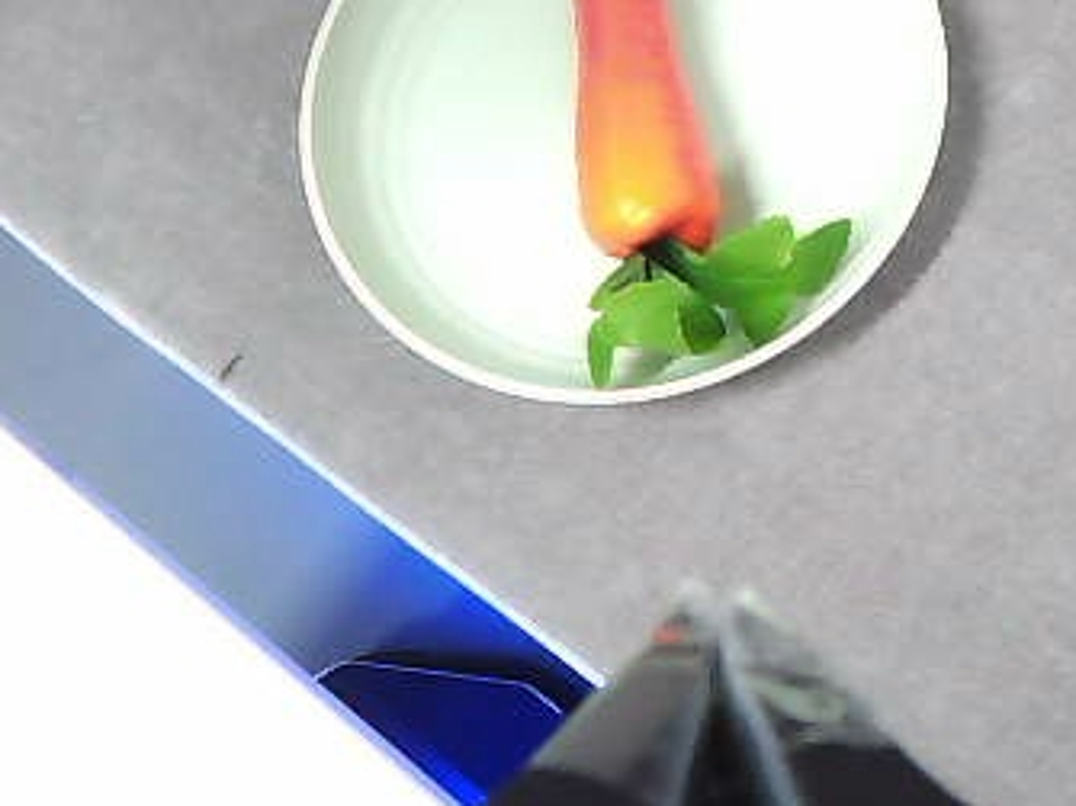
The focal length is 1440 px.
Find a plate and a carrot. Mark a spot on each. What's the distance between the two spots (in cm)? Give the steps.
Plate: at (441, 184), depth: about 46.1 cm
Carrot: at (647, 168), depth: about 41.2 cm
Offset in the image plane: about 6.8 cm
Depth offset = 46.1 - 41.2 = 4.9 cm
Straight-line distance = sqrt(offset in the image plane^2 + depth offset^2) = sqrt(6.8^2 + 4.9^2) = 8.4 cm
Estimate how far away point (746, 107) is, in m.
0.459
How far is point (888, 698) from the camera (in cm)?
39.9
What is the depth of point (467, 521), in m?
0.431
